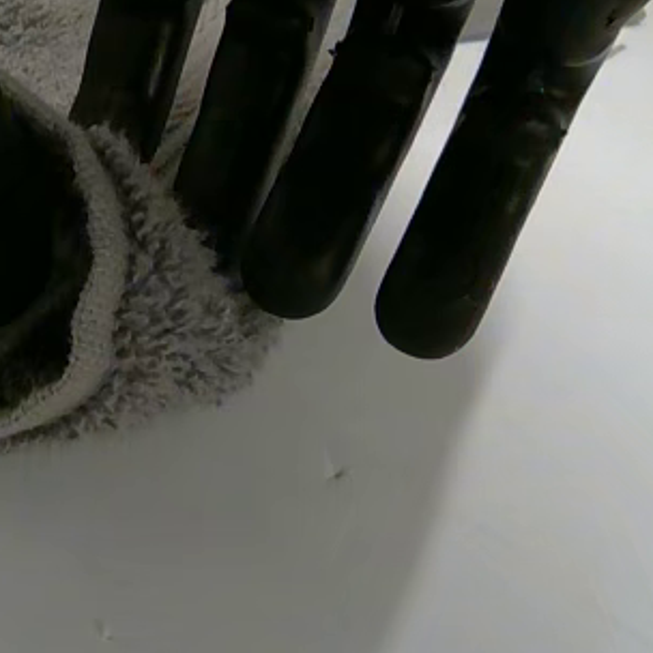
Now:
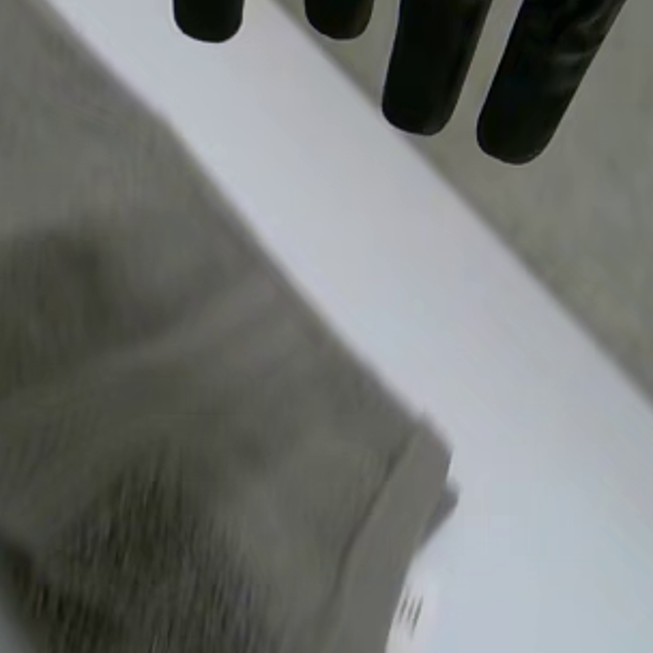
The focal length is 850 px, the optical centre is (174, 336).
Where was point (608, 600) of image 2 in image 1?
out of view
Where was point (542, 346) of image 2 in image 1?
out of view
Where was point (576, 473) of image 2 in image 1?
out of view
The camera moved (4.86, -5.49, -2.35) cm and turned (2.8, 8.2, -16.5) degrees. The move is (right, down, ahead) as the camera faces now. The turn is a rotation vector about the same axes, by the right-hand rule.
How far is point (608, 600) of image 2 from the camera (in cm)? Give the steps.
Same point in image 1: out of view, so can't triangulate
Estimated depth: about 35.7 cm
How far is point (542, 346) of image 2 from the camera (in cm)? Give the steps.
Same point in image 1: out of view, so can't triangulate
Estimated depth: about 51.2 cm
